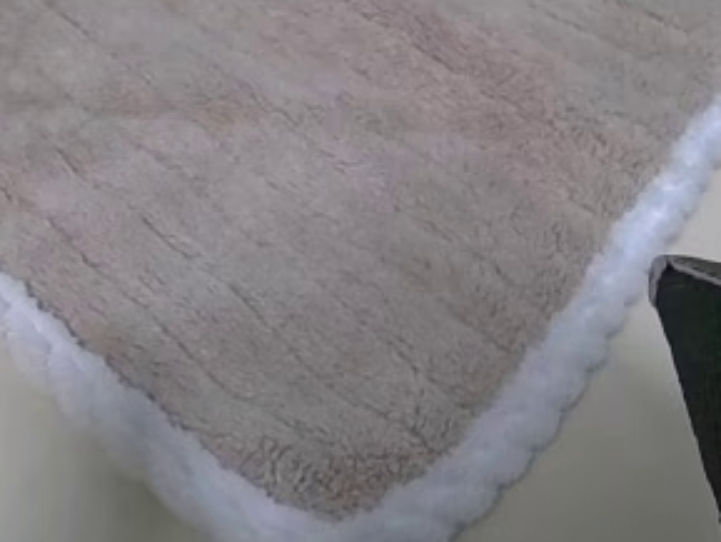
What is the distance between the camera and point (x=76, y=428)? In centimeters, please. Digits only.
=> 13.0
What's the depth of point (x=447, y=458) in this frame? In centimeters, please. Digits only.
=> 13.7
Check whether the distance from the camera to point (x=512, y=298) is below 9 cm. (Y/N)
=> N
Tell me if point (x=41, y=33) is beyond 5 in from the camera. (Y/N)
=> Y
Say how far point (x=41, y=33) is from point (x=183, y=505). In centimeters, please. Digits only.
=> 9.6
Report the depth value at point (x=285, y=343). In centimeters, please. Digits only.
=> 14.3
